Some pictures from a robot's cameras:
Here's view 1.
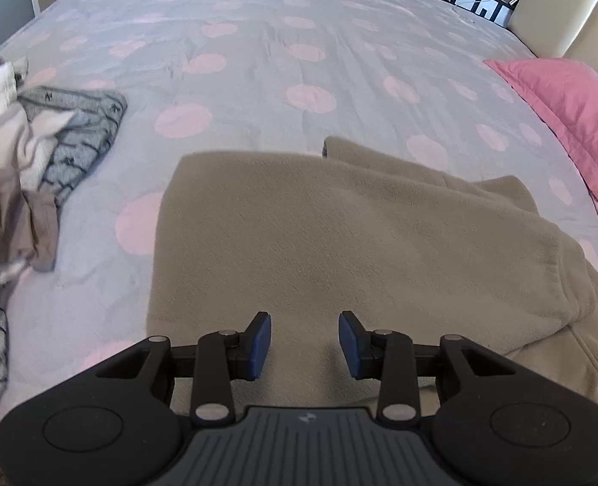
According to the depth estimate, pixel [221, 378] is 3 inches from the camera.
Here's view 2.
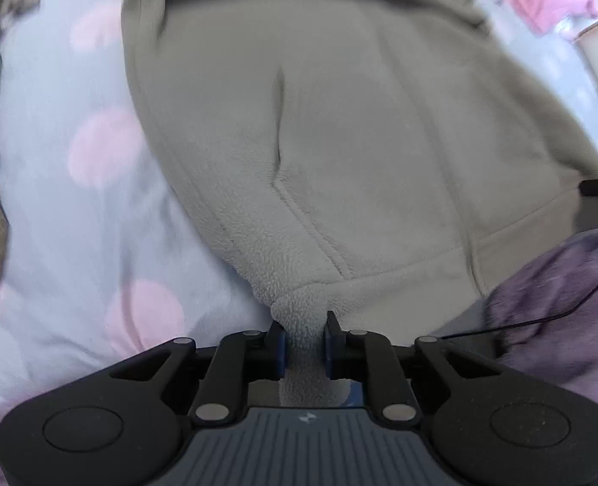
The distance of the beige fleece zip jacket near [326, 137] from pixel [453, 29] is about 11 inches.
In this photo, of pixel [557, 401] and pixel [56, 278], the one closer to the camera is pixel [557, 401].
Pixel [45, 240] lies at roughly 9 inches from the camera.
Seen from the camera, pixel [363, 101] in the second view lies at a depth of 11 inches.
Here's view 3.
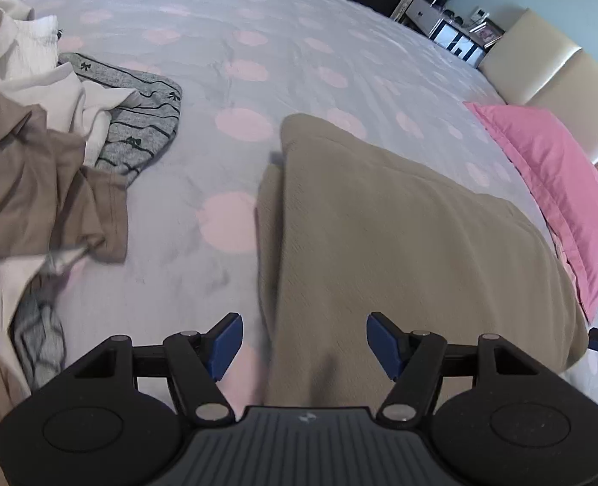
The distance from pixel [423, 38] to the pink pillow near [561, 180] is 38 inches.
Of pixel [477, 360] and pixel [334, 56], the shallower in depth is pixel [477, 360].
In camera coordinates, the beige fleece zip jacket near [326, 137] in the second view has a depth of 11 inches.
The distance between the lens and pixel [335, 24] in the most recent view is 31 inches.
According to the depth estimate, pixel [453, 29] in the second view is 13 inches from the camera.
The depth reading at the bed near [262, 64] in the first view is 18 inches.
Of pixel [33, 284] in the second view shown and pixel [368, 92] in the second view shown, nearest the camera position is pixel [33, 284] in the second view shown.
